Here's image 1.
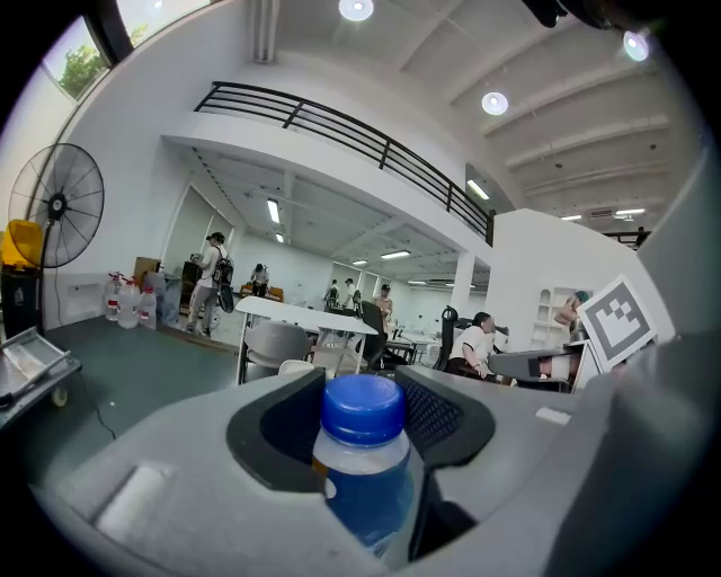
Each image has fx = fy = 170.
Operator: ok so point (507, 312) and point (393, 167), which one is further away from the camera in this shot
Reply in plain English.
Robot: It's point (507, 312).
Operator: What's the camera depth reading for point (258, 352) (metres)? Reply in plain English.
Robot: Around 0.99 m.
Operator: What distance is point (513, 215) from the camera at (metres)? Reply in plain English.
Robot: The camera is 3.19 m from point (513, 215).
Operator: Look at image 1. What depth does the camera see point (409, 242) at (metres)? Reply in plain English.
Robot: It's roughly 4.33 m from the lens.
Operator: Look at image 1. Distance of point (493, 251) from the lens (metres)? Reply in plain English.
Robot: Close to 3.58 m.
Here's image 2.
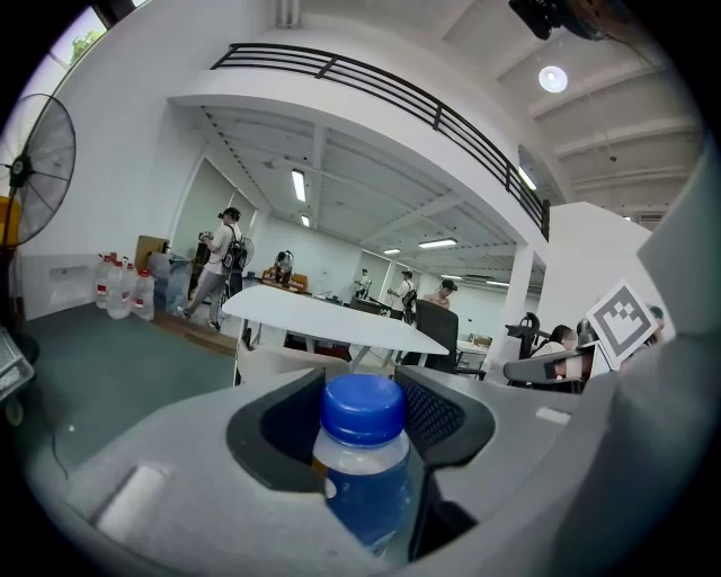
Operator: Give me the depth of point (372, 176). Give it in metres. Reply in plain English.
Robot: Depth: 2.57 m.
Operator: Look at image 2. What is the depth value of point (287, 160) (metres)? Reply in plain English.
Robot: I'd say 2.45 m.
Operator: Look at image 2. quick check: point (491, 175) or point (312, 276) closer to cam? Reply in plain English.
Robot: That's point (491, 175).
